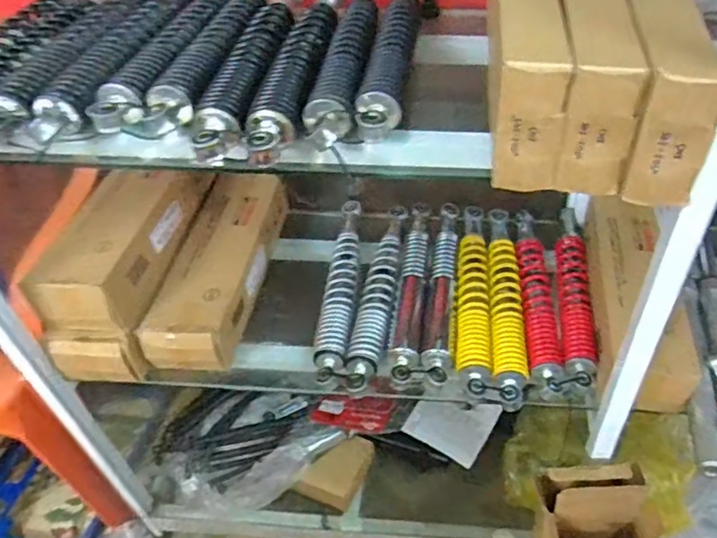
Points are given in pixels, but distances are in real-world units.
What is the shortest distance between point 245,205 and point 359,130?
44.0 cm

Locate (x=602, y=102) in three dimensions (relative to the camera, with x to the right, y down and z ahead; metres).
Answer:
(0.179, -0.122, 0.413)

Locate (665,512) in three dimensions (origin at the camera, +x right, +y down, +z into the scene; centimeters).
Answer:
(45.2, 35.9, 84.0)

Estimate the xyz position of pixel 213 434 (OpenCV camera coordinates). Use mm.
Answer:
(-253, 291, 1098)

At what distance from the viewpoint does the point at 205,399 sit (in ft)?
3.731

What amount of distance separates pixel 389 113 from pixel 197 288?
1.321 feet

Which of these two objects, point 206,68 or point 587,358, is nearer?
point 206,68

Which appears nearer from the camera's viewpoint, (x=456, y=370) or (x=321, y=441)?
(x=456, y=370)

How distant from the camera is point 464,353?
0.773m

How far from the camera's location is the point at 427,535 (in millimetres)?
1027

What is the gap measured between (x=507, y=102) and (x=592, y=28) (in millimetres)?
97

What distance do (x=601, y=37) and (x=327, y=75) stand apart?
0.258m

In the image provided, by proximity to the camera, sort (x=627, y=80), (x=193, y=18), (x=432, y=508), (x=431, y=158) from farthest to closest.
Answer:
1. (x=432, y=508)
2. (x=193, y=18)
3. (x=431, y=158)
4. (x=627, y=80)

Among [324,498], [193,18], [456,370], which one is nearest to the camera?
[193,18]

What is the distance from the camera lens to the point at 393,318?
82.4 centimetres

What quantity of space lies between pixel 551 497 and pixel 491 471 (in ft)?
1.000

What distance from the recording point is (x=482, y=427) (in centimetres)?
107.2

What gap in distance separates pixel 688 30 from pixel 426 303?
49.6 cm

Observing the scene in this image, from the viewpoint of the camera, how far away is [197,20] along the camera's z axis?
0.690 meters

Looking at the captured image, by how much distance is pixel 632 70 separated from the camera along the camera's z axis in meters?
0.391

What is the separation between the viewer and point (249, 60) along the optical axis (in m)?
0.608

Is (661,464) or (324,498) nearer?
(661,464)

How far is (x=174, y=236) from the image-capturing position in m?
0.880
